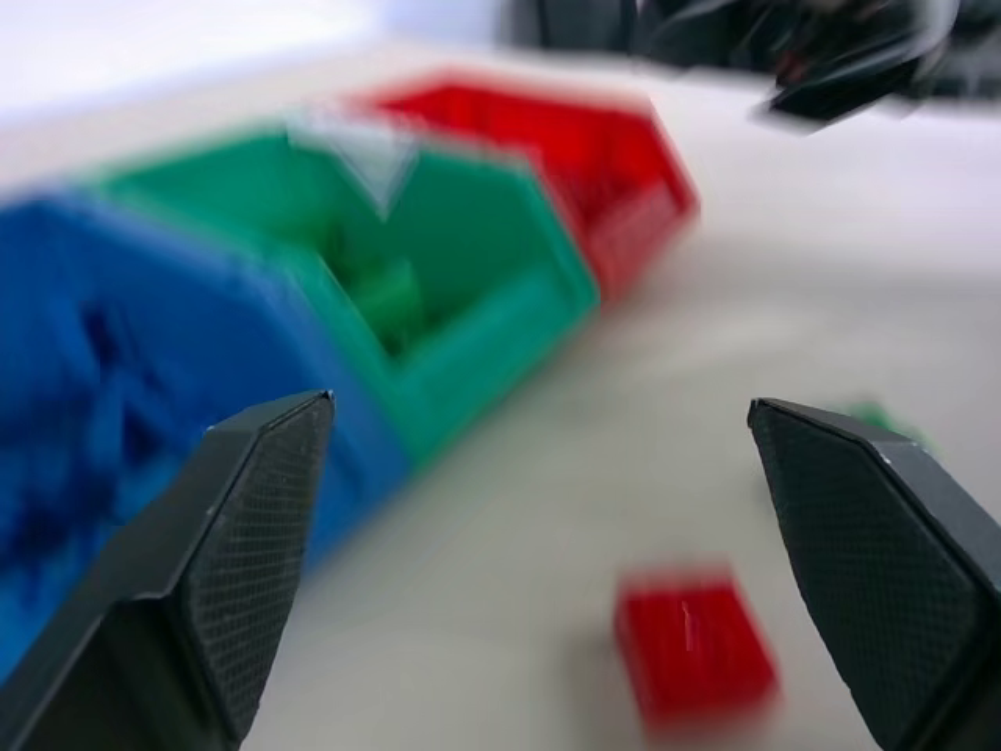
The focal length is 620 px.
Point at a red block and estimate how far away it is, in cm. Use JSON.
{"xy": [699, 668], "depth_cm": 14.6}
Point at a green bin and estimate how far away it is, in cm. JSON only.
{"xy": [457, 343], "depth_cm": 21.1}
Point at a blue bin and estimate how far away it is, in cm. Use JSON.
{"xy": [141, 335], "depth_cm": 22.7}
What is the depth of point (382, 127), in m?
0.292
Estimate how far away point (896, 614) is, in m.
0.066
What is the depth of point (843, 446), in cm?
7.7
